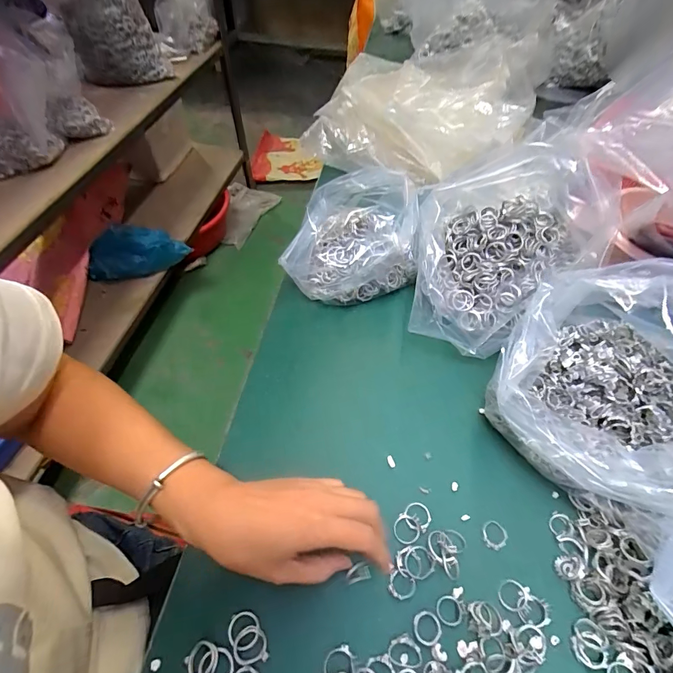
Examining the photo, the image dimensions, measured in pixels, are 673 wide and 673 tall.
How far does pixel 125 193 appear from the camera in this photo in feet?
4.238

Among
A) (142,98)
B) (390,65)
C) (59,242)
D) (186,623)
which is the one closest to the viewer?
(186,623)

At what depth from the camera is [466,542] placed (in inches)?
12.19

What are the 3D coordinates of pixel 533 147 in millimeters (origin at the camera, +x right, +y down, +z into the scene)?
(192, -184, 371)

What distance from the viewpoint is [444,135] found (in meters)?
0.541

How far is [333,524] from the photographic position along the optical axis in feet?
0.812

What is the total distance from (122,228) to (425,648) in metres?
1.203

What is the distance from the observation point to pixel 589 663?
0.265 m

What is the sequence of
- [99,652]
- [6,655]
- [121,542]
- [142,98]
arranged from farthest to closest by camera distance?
[142,98], [121,542], [99,652], [6,655]

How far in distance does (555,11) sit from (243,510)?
1124mm

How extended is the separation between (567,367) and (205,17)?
1.247m

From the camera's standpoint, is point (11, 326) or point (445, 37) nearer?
point (11, 326)

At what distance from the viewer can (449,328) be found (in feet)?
1.338

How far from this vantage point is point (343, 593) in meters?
0.287

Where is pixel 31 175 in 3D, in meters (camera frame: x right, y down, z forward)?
(-0.649, -0.343, 0.813)

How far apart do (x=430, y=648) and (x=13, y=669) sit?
243 mm

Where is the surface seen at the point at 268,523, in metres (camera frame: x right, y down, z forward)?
(-0.044, 0.121, 0.246)

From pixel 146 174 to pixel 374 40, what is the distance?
925mm

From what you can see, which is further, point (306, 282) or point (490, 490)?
point (306, 282)

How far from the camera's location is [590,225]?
52.7 cm

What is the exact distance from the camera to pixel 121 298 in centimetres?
111.3

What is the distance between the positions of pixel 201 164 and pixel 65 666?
142.0cm

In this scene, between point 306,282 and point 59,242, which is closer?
point 306,282
